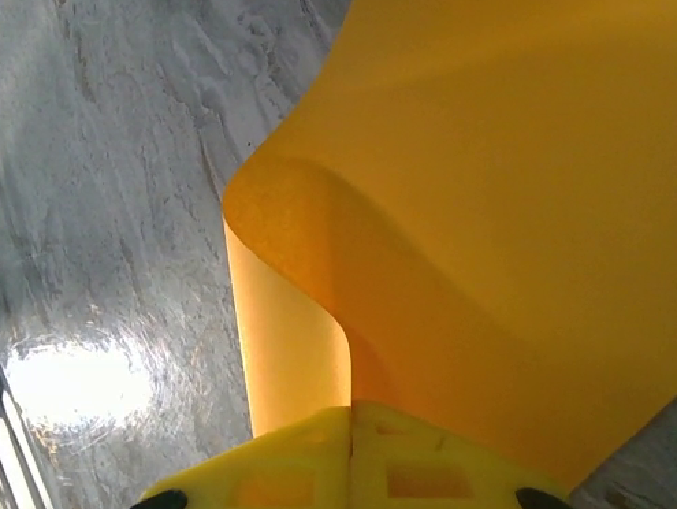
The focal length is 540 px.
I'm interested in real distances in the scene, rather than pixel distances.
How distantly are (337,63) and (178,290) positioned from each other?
3.58 inches

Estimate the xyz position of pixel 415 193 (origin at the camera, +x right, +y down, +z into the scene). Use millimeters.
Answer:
(16, -13, 109)

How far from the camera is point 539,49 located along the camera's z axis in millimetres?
90

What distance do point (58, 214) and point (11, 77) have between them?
0.092 meters

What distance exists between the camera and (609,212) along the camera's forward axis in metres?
0.085

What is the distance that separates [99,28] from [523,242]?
0.615 feet

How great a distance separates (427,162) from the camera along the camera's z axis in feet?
0.351

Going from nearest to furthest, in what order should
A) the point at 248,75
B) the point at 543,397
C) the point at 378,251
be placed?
the point at 543,397, the point at 378,251, the point at 248,75

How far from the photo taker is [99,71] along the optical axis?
205mm

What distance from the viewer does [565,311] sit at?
91mm

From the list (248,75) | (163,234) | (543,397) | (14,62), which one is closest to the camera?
(543,397)

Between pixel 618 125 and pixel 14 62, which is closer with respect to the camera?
pixel 618 125

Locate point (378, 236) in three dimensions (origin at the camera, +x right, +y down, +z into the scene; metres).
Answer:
(0.009, -0.004, 0.116)

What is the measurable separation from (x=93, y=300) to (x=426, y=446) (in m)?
0.176

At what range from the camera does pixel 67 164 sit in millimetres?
227

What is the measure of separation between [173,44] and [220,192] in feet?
0.181

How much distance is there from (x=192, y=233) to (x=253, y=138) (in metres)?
0.040

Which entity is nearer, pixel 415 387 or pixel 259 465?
pixel 259 465

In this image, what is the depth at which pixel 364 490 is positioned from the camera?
6.5 cm

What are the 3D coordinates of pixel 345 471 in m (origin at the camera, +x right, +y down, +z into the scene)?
(0.001, 0.028, 0.069)

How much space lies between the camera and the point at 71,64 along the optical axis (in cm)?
22.1

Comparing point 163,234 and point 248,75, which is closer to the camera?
point 248,75

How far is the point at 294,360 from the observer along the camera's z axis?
129 millimetres
